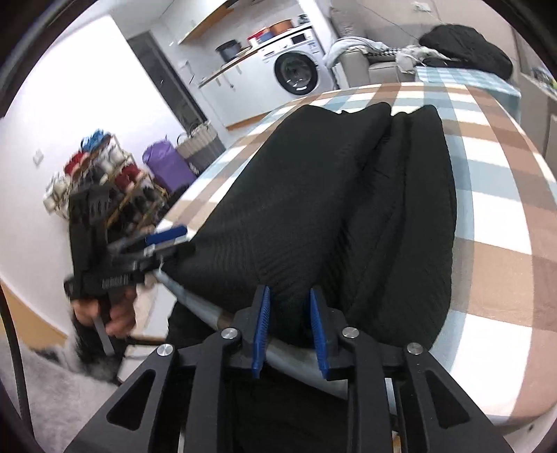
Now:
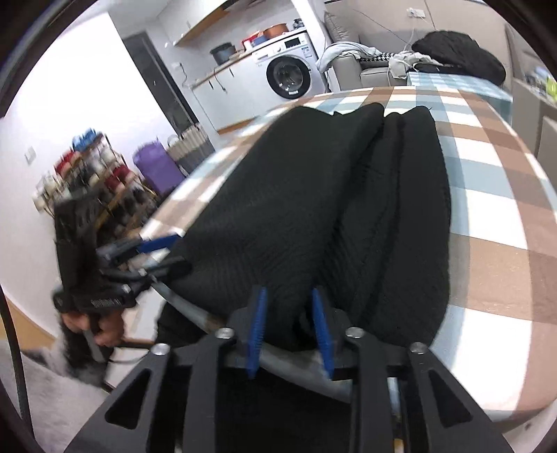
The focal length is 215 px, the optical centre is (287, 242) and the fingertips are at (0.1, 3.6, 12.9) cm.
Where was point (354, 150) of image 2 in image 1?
[361, 151]
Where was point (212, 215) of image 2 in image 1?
[221, 216]
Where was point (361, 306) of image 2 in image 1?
[363, 307]
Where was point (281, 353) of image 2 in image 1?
[288, 350]
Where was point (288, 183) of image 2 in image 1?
[296, 185]
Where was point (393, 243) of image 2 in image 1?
[398, 246]
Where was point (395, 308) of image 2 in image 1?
[398, 310]
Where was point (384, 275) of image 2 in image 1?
[387, 278]
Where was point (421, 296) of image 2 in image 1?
[422, 300]
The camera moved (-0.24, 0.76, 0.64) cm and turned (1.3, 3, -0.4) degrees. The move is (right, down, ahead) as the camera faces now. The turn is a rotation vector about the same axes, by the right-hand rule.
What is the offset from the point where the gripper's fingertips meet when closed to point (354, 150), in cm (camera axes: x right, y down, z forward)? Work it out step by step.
Match in image 1: (361, 151)
Lens distortion: too large to triangulate
Depth by eye ≈ 19.5 cm
Right of the camera ≈ 6.8 cm
Down from the camera ≈ -9.2 cm
Offset = (right, down, depth) - fingertips = (6.8, -9.2, 19.5) - (0.1, 3.6, 12.9) = (6.7, -12.8, 6.6) cm
Is that point where the fingertips would close? no
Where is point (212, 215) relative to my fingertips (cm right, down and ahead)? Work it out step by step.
Match in image 1: (221, 216)
Lens distortion: small
With the camera's turn undone = (221, 216) rotated by (-1.3, -3, 0.4) degrees = (209, 220)
Shift in y = 220 - 215 = 5 px, too small to triangulate
Depth by eye ≈ 22.0 cm
Right of the camera ≈ -8.1 cm
Down from the camera ≈ -2.8 cm
Offset = (right, down, depth) - fingertips = (-8.1, -2.8, 22.0) - (0.1, 3.6, 12.9) = (-8.2, -6.4, 9.1) cm
Is that point where the fingertips would close? no
